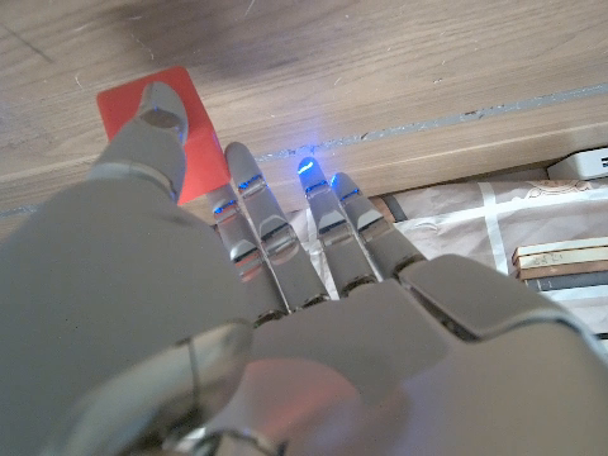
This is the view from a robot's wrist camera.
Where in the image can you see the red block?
column 203, row 146
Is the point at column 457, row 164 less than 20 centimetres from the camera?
nope
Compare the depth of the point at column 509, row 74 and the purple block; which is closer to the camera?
purple block not found
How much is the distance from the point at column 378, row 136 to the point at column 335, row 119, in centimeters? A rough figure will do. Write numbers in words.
seven centimetres
